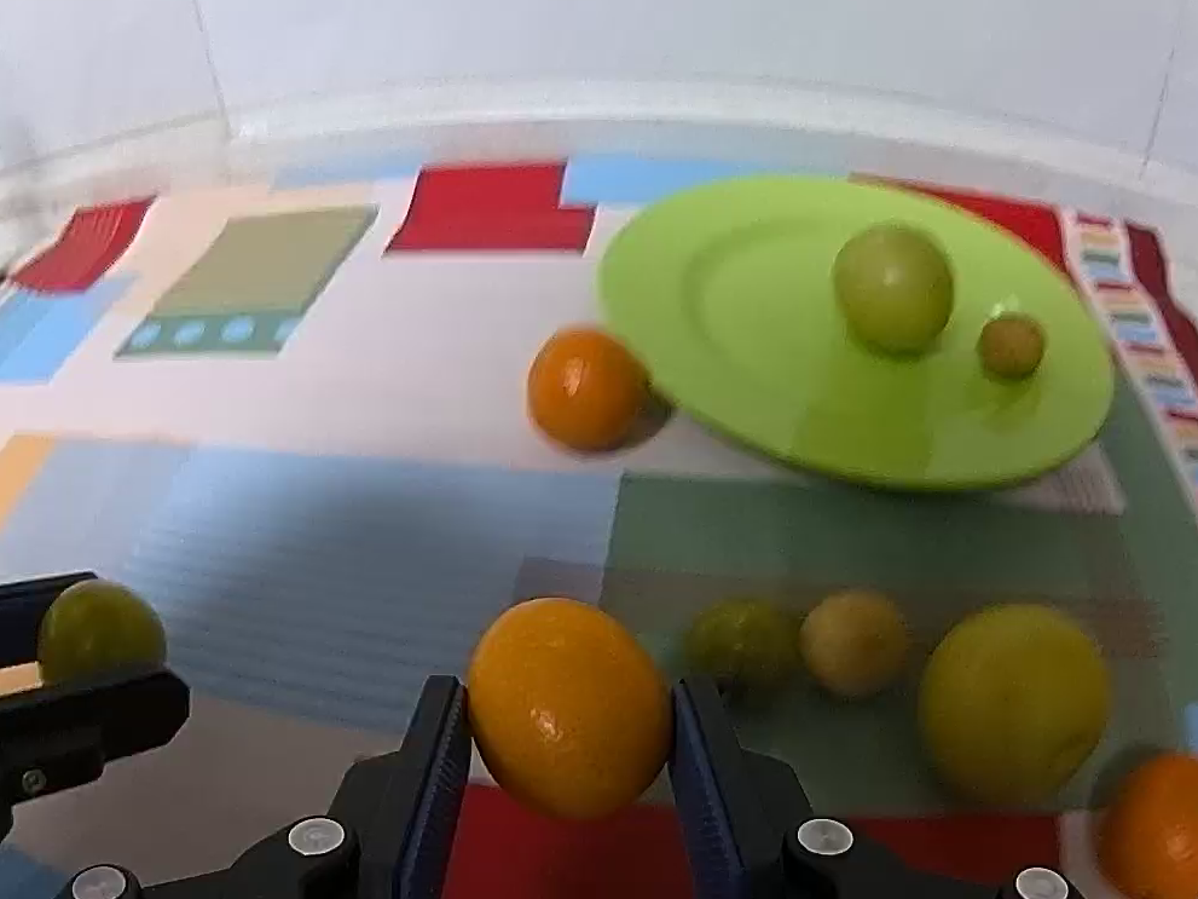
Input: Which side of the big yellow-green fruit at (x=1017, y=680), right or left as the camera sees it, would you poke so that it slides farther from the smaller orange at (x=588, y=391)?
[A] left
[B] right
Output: [A] left
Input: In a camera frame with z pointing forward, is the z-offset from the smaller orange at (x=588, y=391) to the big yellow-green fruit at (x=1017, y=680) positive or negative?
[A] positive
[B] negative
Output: [B] negative
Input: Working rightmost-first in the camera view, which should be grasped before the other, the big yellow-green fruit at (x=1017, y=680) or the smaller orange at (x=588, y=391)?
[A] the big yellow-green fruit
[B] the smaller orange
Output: [A] the big yellow-green fruit
